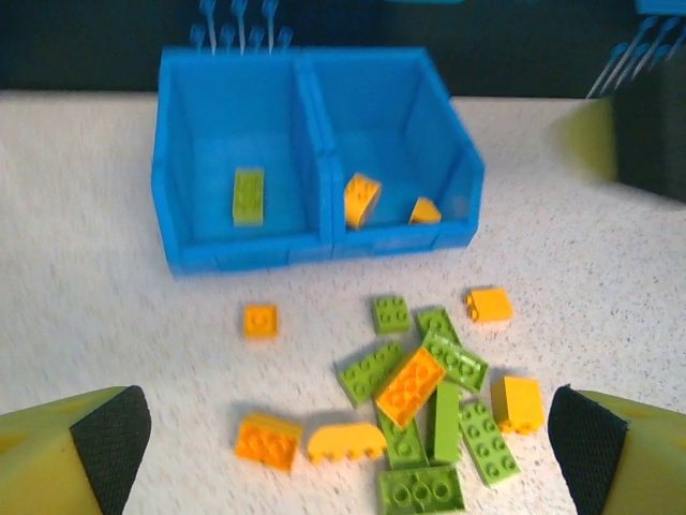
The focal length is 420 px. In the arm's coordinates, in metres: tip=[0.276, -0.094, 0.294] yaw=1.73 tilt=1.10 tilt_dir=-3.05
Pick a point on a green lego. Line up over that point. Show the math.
Green lego: at (494, 460)
Going straight down, the gripper lands at: (300, 510)
Gap right in the image ≈ 0.160 m
Gap up in the image ≈ 0.039 m
Image right, in the arm's axes = (cos(yaw), sin(yaw)) = (cos(1.73), sin(1.73)) = (-0.159, 0.987)
Image up, in the arm's axes = (-sin(yaw), cos(yaw)) = (-0.987, -0.159)
Move = gap right × image right + gap up × image up = 0.160 × (-0.159, 0.987) + 0.039 × (-0.987, -0.159) = (-0.064, 0.152) m
New position = tip + move = (0.276, -0.094) + (-0.064, 0.152) = (0.212, 0.058) m
Length of the move = √((-0.064)² + 0.152²) = 0.165 m
Lined up already (within 0.02 m)? 0.165 ≥ 0.02, so no
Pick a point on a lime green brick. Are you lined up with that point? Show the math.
Lime green brick: at (249, 181)
Going straight down, the gripper lands at: (300, 510)
Gap right in the image ≈ -0.082 m
Gap up in the image ≈ 0.315 m
Image right, in the arm's axes = (cos(yaw), sin(yaw)) = (cos(1.73), sin(1.73)) = (-0.159, 0.987)
Image up, in the arm's axes = (-sin(yaw), cos(yaw)) = (-0.987, -0.159)
Move = gap right × image right + gap up × image up = -0.082 × (-0.159, 0.987) + 0.315 × (-0.987, -0.159) = (-0.298, -0.131) m
New position = tip + move = (0.276, -0.094) + (-0.298, -0.131) = (-0.022, -0.225) m
Length of the move = √((-0.298)² + (-0.131)²) = 0.326 m
Lined up (within 0.02 m)? 0.326 ≥ 0.02, so no
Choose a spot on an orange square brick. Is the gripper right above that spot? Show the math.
Orange square brick: at (261, 322)
Going straight down, the gripper lands at: (300, 510)
Gap right in the image ≈ -0.049 m
Gap up in the image ≈ 0.154 m
Image right, in the arm's axes = (cos(yaw), sin(yaw)) = (cos(1.73), sin(1.73)) = (-0.159, 0.987)
Image up, in the arm's axes = (-sin(yaw), cos(yaw)) = (-0.987, -0.159)
Move = gap right × image right + gap up × image up = -0.049 × (-0.159, 0.987) + 0.154 × (-0.987, -0.159) = (-0.144, -0.073) m
New position = tip + move = (0.276, -0.094) + (-0.144, -0.073) = (0.132, -0.167) m
Length of the move = √((-0.144)² + (-0.073)²) = 0.161 m
Lined up (within 0.02 m)? 0.161 ≥ 0.02, so no
